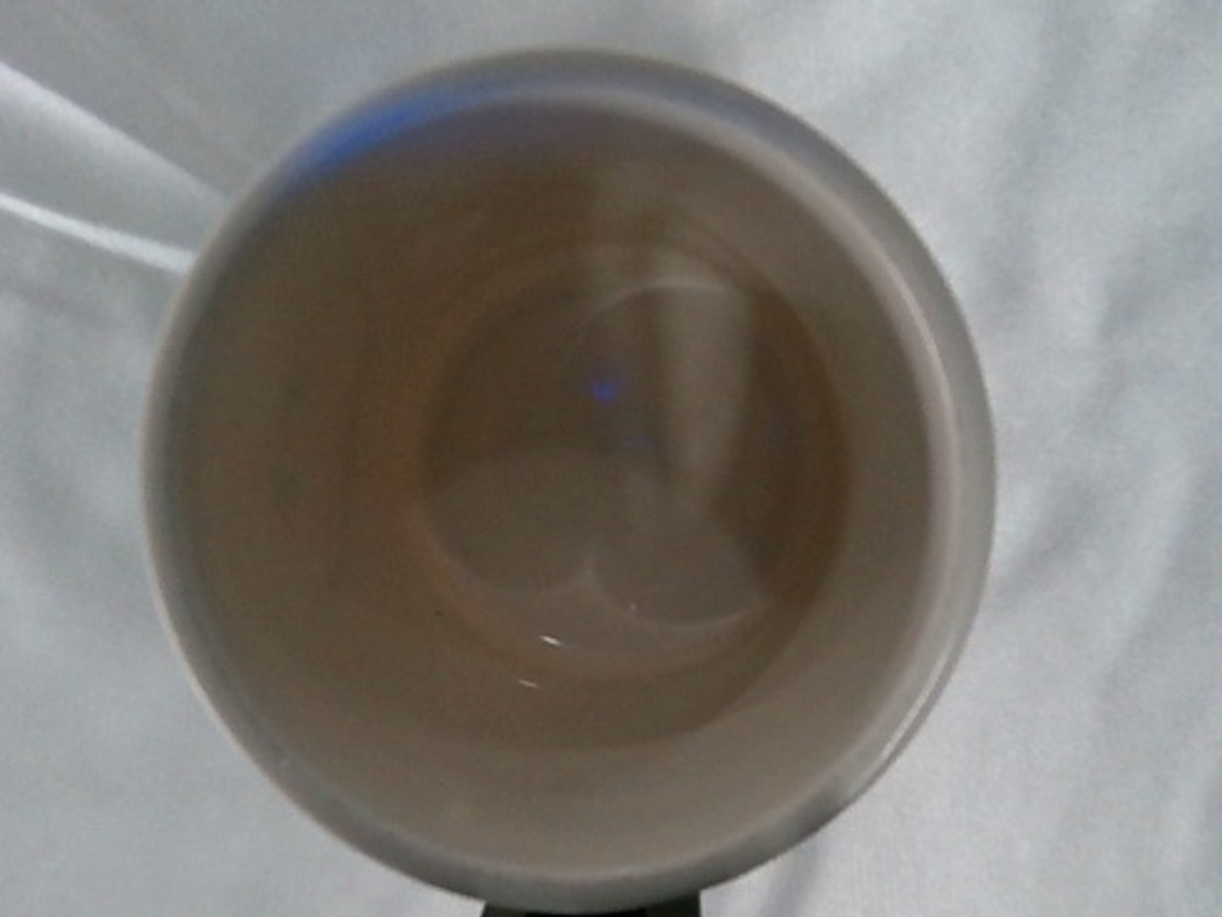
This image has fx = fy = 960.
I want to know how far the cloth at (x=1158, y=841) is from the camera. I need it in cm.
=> 22.7 cm
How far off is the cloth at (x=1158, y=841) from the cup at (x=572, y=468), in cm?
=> 16.6 cm
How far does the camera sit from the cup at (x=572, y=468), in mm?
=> 184 mm
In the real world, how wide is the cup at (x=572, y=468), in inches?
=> 3.9 in
